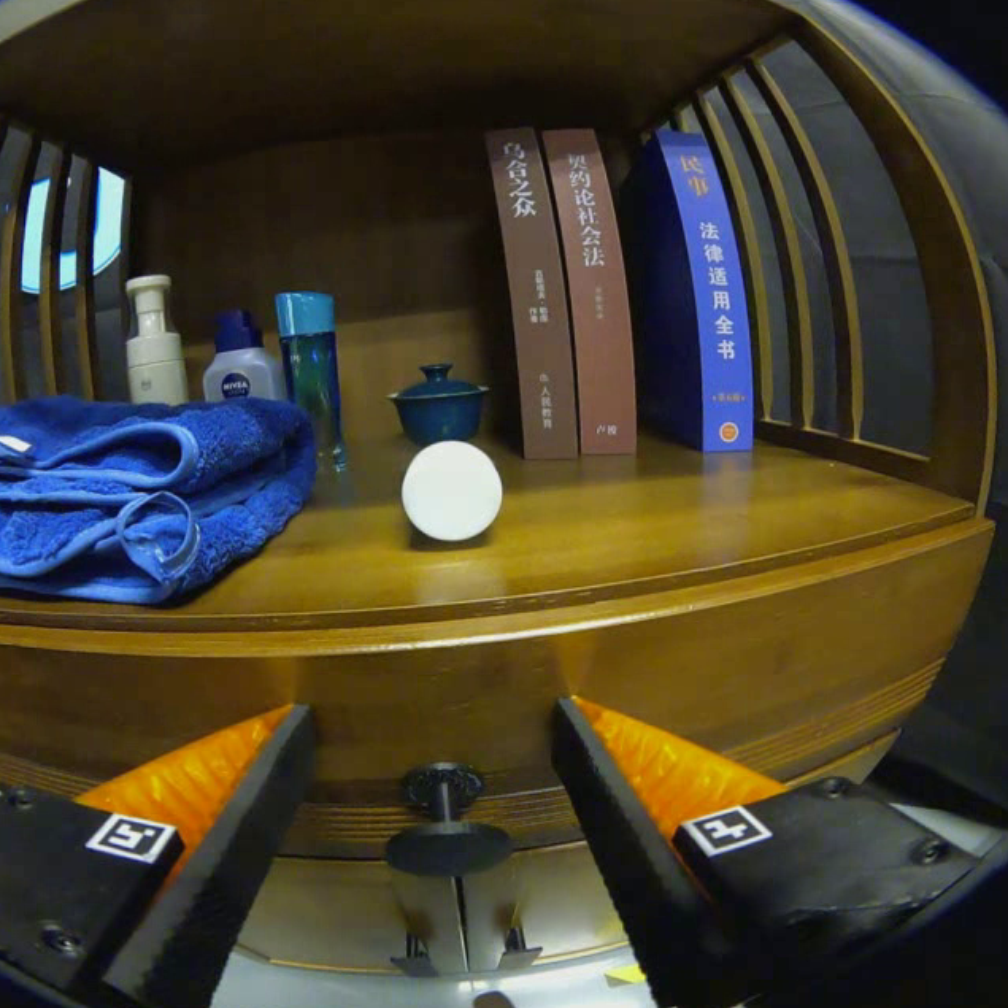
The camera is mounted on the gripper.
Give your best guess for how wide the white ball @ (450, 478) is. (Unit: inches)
1.4 inches wide.

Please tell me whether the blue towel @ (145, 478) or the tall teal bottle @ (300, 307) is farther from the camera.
It's the tall teal bottle.

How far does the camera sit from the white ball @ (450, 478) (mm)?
184 millimeters from the camera.

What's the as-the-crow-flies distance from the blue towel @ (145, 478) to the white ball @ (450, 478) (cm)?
Close to 10.9 centimeters.

